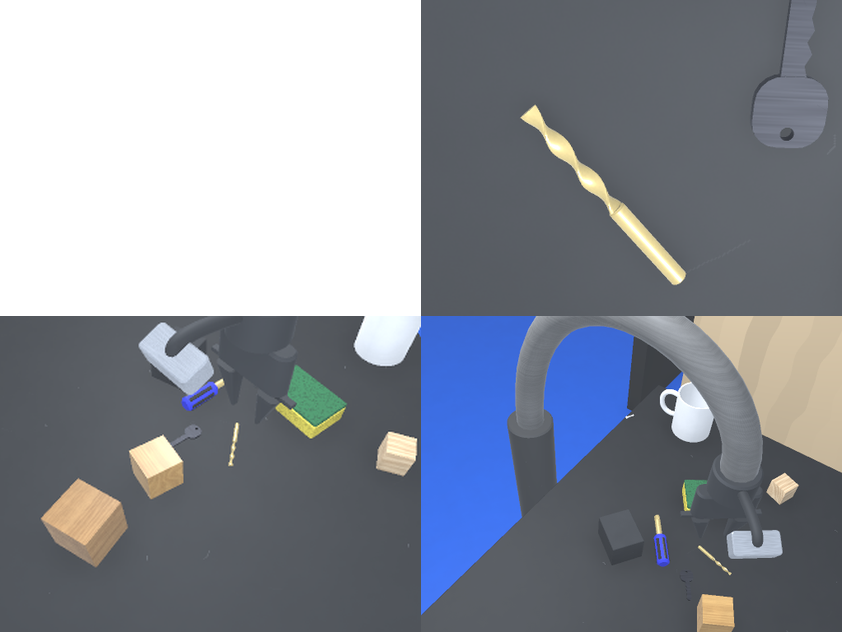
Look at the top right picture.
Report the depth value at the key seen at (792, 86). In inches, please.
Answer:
roughly 7.0 inches
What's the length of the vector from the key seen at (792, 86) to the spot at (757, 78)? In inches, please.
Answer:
roughly 0.4 inches
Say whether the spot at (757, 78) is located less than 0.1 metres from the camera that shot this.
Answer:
nope
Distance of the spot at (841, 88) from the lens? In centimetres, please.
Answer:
roughly 18.1 centimetres
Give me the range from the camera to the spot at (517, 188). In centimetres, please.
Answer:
roughly 19.1 centimetres
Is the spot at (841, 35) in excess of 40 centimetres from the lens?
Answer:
nope
